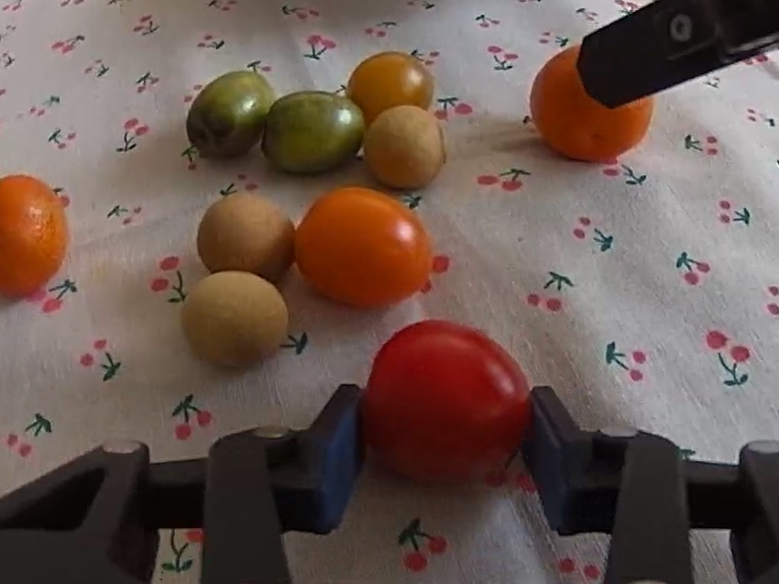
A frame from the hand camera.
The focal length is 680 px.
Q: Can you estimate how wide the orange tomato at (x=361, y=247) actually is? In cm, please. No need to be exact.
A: 4 centimetres
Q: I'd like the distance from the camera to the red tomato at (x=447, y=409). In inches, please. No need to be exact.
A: 5 inches
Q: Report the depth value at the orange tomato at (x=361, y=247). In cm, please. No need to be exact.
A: 18 centimetres
